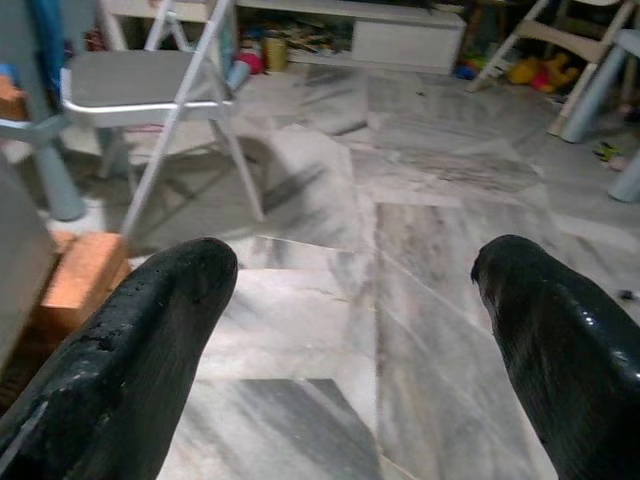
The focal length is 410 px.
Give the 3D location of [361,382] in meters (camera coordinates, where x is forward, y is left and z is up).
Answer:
(0.889, -0.093, -0.322)

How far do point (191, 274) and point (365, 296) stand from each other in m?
0.996

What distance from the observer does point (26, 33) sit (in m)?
0.908

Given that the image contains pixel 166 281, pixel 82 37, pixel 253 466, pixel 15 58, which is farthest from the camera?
pixel 82 37

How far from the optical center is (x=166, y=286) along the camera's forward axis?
0.234 feet

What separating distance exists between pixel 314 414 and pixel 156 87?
829 millimetres

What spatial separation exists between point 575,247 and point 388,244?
601 mm

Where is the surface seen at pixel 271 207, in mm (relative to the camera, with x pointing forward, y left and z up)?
(1279, 152, 93)

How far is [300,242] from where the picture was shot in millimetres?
1176

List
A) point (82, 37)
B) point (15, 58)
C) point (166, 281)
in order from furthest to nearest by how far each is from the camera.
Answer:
1. point (82, 37)
2. point (15, 58)
3. point (166, 281)

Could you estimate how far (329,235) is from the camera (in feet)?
3.963

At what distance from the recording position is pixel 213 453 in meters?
0.768

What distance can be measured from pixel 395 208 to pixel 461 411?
2.158ft

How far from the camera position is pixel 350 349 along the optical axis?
94.3 centimetres

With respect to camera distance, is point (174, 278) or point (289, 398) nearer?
point (174, 278)

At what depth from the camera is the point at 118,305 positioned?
0.213 ft

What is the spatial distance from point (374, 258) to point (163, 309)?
43.29 inches

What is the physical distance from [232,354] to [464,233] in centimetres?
78.7

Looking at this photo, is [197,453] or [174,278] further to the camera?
[197,453]

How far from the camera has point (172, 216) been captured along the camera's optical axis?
47.81 inches

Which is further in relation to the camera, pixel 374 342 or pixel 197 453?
pixel 374 342

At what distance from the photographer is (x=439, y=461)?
0.787 metres

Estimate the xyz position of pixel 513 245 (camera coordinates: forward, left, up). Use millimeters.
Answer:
(91, -44, -2)
